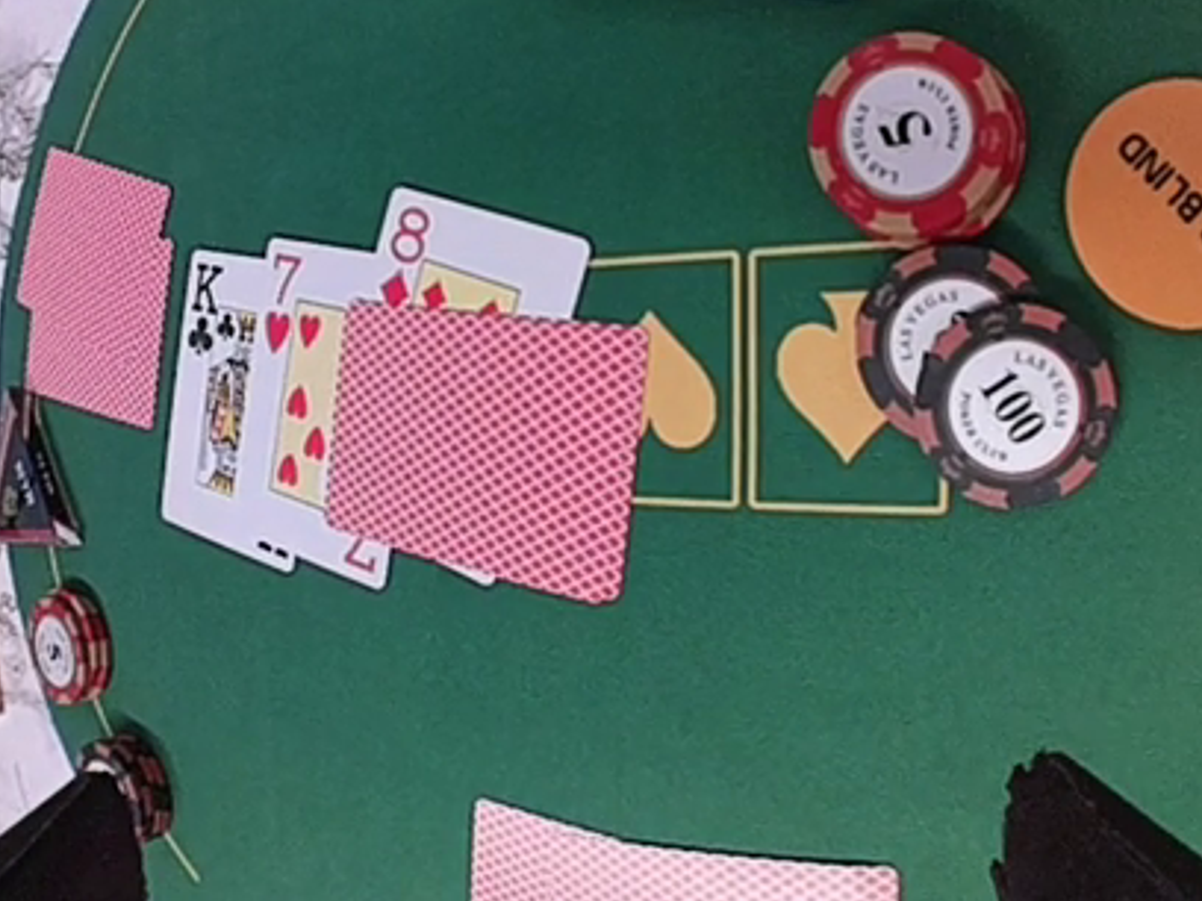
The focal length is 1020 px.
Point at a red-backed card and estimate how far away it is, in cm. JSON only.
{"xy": [487, 431], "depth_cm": 24.8}
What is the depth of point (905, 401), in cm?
19.3
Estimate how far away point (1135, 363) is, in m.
0.175
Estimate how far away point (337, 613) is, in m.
0.270
